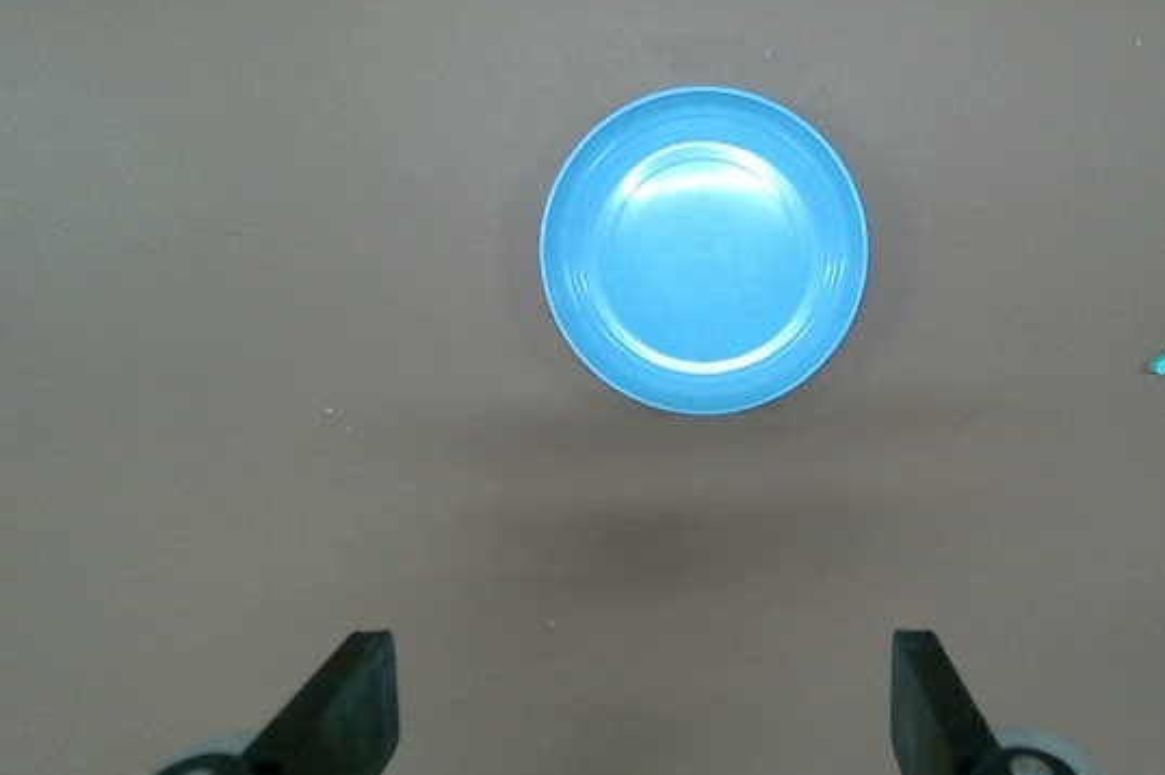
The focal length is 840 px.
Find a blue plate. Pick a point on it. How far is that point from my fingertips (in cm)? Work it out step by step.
Where the fingertips would meet: pixel (646, 649), depth ≈ 16.4 cm
Blue plate: pixel (704, 219), depth ≈ 52.0 cm
Ahead = object depth − fingertip depth = 52.0 − 16.4 = 35.6 cm
Right of the fingertips ≈ 1.4 cm
Down from the fingertips ≈ -13.2 cm
Straight-line distance = √(ahead² + right² + down²) = √(35.6² + 1.4² + (-13.2)²) = 38.0 cm
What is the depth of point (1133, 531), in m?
0.555
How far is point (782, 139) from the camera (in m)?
0.506
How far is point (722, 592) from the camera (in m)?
0.558
